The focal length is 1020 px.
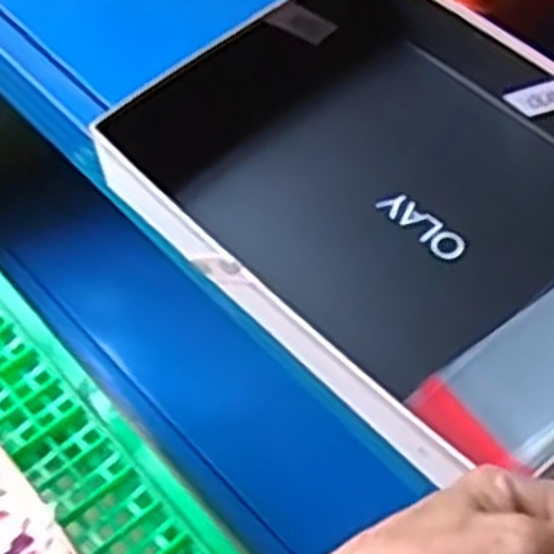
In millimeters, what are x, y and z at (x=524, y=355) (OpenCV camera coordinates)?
(125, 40, 506)

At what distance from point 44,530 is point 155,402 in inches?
21.76

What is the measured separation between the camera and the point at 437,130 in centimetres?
60.6

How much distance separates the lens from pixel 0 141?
45.66 inches

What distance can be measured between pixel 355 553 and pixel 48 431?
0.530m

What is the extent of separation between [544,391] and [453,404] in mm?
46

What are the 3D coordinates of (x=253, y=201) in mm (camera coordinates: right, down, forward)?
(-13, -43, 588)

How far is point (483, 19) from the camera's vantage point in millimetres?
616

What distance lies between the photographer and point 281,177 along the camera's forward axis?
1.961ft

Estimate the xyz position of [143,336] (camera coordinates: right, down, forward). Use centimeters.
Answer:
(-15.7, 7.1, 121.6)

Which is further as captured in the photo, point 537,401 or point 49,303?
point 49,303

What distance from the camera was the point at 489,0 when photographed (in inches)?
24.10

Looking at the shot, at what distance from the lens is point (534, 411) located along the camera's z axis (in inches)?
19.27

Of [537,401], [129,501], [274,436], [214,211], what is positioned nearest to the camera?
[537,401]

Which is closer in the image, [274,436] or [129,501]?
[129,501]

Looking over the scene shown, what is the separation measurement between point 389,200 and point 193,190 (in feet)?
0.369

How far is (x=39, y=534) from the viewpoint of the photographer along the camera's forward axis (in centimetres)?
67.3

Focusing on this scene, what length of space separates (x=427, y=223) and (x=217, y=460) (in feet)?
2.270

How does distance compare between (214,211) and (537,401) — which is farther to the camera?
(214,211)

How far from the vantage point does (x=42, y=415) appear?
80.2 cm

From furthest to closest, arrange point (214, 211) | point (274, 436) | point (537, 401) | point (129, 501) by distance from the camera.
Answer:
1. point (274, 436)
2. point (129, 501)
3. point (214, 211)
4. point (537, 401)

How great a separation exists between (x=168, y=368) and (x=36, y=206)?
0.786ft

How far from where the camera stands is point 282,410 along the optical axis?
116.8cm
